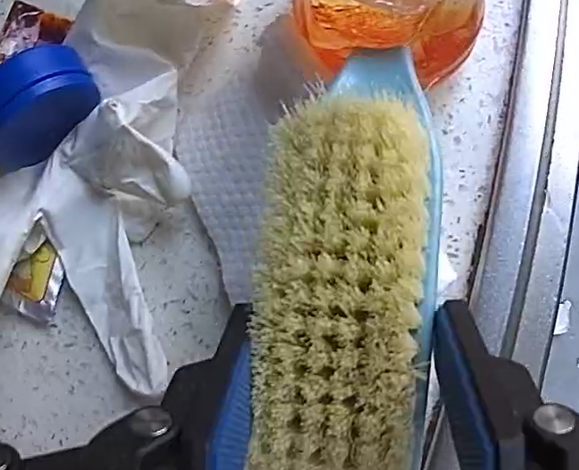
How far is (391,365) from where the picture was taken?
8.6 centimetres

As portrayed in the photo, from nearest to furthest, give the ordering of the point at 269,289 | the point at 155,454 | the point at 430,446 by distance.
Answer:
1. the point at 155,454
2. the point at 269,289
3. the point at 430,446

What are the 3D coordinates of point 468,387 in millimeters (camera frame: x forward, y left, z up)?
(79, -27, -24)

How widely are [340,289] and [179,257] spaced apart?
0.336ft

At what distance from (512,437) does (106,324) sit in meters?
0.142

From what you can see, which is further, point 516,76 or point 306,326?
point 516,76

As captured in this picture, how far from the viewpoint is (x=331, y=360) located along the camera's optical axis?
0.087m

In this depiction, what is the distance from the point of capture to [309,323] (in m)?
0.087

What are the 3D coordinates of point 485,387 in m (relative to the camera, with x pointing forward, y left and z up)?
(0.078, -0.030, -0.024)

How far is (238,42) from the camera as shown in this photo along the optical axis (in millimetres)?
186

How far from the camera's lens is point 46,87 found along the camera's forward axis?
0.485ft

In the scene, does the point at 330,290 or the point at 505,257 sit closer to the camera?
the point at 330,290

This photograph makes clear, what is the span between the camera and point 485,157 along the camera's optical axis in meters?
0.168

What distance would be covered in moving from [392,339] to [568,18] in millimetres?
158

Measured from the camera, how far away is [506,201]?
162mm

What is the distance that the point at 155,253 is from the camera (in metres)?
0.179

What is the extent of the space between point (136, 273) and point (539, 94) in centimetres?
14.9

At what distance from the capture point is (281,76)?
18.0cm

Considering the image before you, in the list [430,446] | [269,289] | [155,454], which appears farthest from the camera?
[430,446]

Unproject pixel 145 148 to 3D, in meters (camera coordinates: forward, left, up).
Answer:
(0.164, 0.046, 0.026)

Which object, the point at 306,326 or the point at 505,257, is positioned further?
the point at 505,257

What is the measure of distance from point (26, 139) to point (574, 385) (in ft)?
1.143

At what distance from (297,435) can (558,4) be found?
17.6cm
